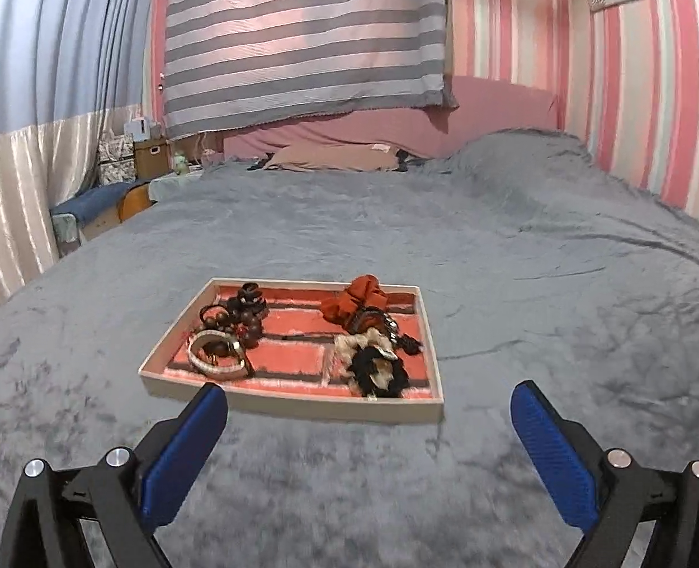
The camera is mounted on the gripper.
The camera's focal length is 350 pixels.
Input: From where this photo was taken, how far away is the spot at pixel (x=266, y=99)?
A. 42 cm
B. 174 cm
C. 86 cm
D. 21 cm
Output: B
Input: From where this photo was taken, how far away is the spot at pixel (x=311, y=311)?
A. 76 cm
B. 113 cm
C. 52 cm
Output: C
Input: From where this photo was taken, how far away is the spot at pixel (x=651, y=322)?
A. 34 cm
B. 56 cm
C. 21 cm
D. 13 cm
Output: A
Input: From where this photo was taken, how far away is the spot at pixel (x=412, y=166)?
A. 169 cm
B. 106 cm
C. 269 cm
D. 67 cm
Output: A
